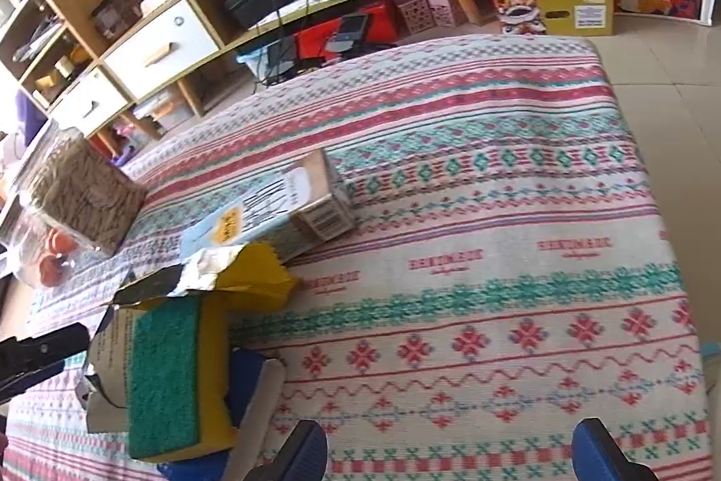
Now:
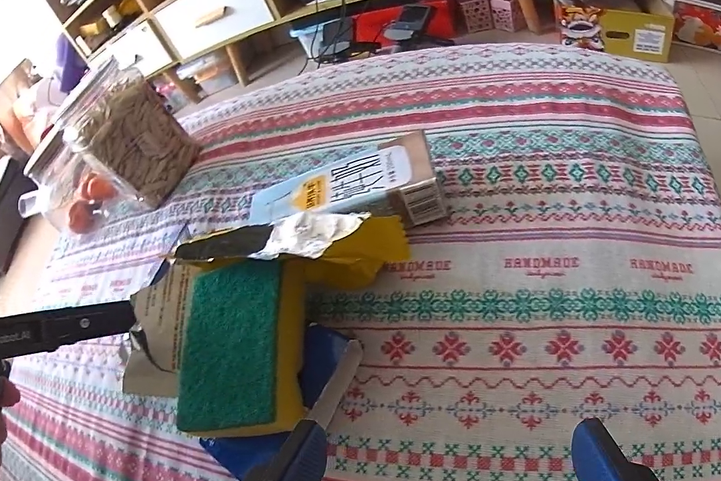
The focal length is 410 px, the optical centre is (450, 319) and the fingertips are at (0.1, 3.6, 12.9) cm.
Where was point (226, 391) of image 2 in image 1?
[162, 419]
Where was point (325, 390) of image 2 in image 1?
[249, 409]
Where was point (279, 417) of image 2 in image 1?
[205, 438]
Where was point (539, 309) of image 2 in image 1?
[444, 306]
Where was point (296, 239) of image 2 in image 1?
[198, 274]
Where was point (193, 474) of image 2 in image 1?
out of view
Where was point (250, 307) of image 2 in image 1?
[176, 341]
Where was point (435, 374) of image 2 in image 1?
[350, 383]
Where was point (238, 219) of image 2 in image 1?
[178, 257]
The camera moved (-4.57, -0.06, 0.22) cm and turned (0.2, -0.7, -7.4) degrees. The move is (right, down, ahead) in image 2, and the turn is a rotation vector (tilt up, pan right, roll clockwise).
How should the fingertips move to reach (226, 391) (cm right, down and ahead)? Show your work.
Same point in image 1: (162, 419)
Lens distortion: too large to triangulate
Depth by eye: about 16.0 cm
Right of the camera: about -9.9 cm
Down from the camera: about 3.2 cm
Offset = (right, down, depth) - fingertips = (-9.9, 3.2, 16.0) - (0.1, 3.6, 12.9) = (-10.0, -0.4, 3.1) cm
Is that point where the fingertips would close? no
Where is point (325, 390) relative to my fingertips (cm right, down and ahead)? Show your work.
Same point in image 1: (249, 409)
Lens distortion: too large to triangulate
Depth by eye: about 18.6 cm
Right of the camera: about -5.9 cm
Down from the camera: about 3.4 cm
Offset = (right, down, depth) - fingertips = (-5.9, 3.4, 18.6) - (0.1, 3.6, 12.9) = (-6.0, -0.2, 5.7) cm
Is that point where the fingertips would close? no
